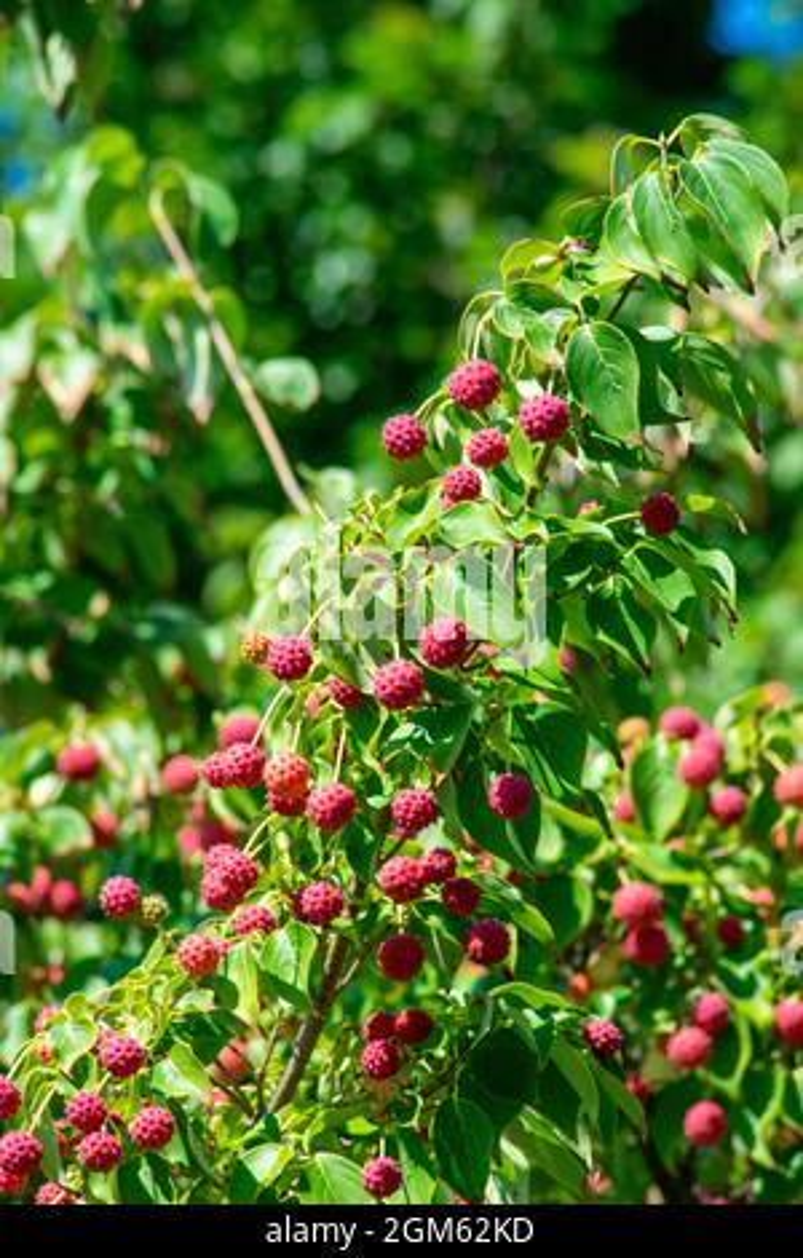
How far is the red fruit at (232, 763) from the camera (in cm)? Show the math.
Endpoints: (201, 766), (264, 766)
Real span ≈ 2.9 cm
Span in pixels = 264 − 201 = 63 px
Focal length ≈ 4560 px
Distance = focal length × real span ÷ span in pixels = 4560 × 2.9 ÷ 63 = 209.9 cm
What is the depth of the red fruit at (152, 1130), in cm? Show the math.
Endpoints: (128, 1127), (176, 1127)
Real span ≈ 2.1 cm
Span in pixels = 176 − 128 = 48 px
Distance = focal length × real span ÷ span in pixels = 4560 × 2.1 ÷ 48 = 199.5 cm
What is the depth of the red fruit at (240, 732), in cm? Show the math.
Endpoints: (218, 729), (258, 729)
Real span ≈ 2.0 cm
Span in pixels = 258 − 218 = 40 px
Distance = focal length × real span ÷ span in pixels = 4560 × 2.0 ÷ 40 = 228.0 cm
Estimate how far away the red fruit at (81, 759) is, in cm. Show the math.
Endpoints: (56, 761), (101, 761)
Real span ≈ 2.6 cm
Span in pixels = 101 − 56 = 45 px
Distance = focal length × real span ÷ span in pixels = 4560 × 2.6 ÷ 45 = 263.5 cm
